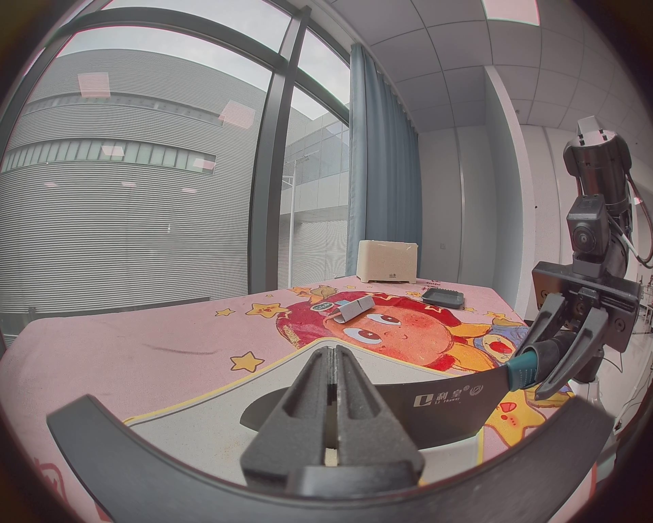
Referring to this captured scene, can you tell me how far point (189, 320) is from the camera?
242 mm

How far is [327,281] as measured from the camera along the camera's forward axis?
25.15 inches

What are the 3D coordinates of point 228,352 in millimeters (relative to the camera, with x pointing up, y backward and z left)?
(-110, -181, 114)

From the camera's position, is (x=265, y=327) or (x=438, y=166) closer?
(x=265, y=327)

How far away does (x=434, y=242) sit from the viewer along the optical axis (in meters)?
2.47

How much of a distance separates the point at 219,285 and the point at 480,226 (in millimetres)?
3033

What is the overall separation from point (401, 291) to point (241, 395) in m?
0.52

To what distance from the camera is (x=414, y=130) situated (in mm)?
2330

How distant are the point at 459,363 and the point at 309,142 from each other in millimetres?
1278

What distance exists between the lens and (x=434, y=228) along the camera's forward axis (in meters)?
2.46

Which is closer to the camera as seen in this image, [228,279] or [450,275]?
[228,279]

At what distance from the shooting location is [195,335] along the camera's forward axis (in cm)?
20.2

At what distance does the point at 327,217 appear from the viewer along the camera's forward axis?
4.067 feet

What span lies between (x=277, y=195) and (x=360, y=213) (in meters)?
0.55

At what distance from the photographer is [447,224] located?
2.32 m

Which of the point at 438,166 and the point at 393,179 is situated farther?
the point at 438,166

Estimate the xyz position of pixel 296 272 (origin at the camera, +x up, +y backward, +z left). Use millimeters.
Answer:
(-77, -1075, 172)

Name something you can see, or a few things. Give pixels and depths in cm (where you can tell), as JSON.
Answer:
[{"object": "small grey plate", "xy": [442, 297]}, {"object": "cream toaster", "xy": [388, 260], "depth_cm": 65.1}, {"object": "knife", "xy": [442, 404]}]
